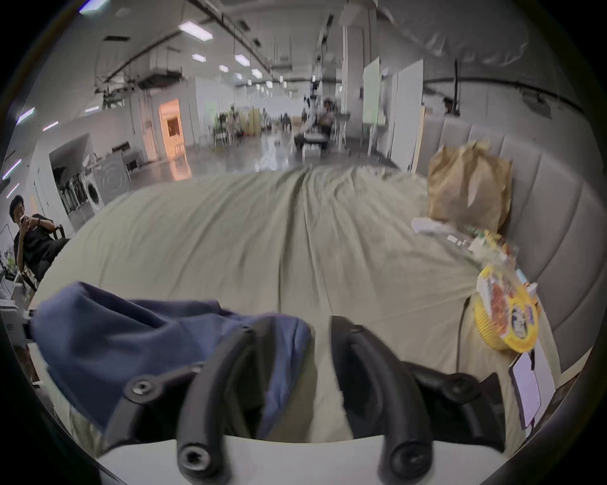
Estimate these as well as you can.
I'd like the distance from the camera to the point at <435, 299>. Measure in mm. Answer in a sentence. Answer: The distance from the camera to the point at <435, 299> is 246mm.
Tell me the distance between the camera and the point at <158, 259>. Measure in mm. Answer in a sentence. Answer: The estimated depth of the point at <158, 259> from the camera is 323mm.
What is the depth value of the point at <393, 103>? Measure in mm. Answer in a sentence. Answer: Measured from the camera, the point at <393, 103> is 2285mm away.
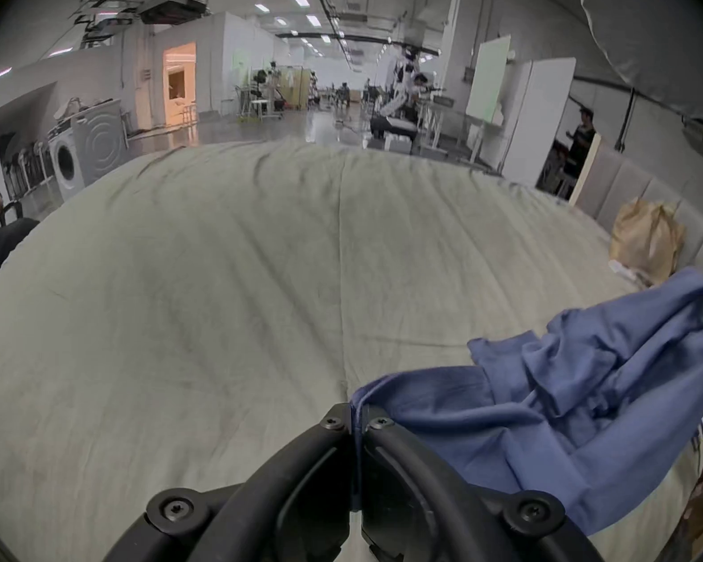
I'd like the distance from the camera to the point at <436, 166>. Measure in mm. Answer in a sentence. Answer: The distance from the camera to the point at <436, 166> is 739mm.
Tell me the distance between the camera and the point at <337, 83>. Measure in mm. Answer in a sentence. Answer: The estimated depth of the point at <337, 83> from the camera is 5170mm.
What is the depth value of the point at <473, 473>? Measure in mm. Answer in a sentence. Answer: Measured from the camera, the point at <473, 473> is 127mm away.
